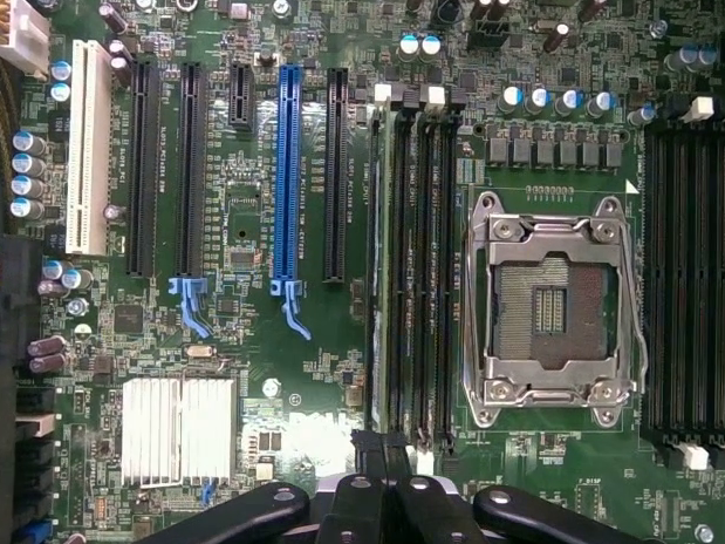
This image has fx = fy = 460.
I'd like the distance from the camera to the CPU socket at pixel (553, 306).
roughly 0.204 metres

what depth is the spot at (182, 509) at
roughly 0.195 metres

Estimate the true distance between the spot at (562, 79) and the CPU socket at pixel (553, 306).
roughly 0.103 metres

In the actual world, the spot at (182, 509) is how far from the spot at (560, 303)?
roughly 0.187 metres

